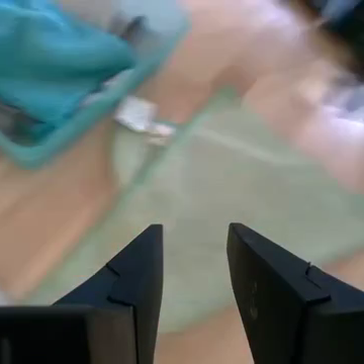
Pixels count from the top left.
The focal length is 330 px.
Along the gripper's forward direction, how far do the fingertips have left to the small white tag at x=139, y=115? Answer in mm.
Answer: 292
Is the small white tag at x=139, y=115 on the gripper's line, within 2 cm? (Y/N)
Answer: N
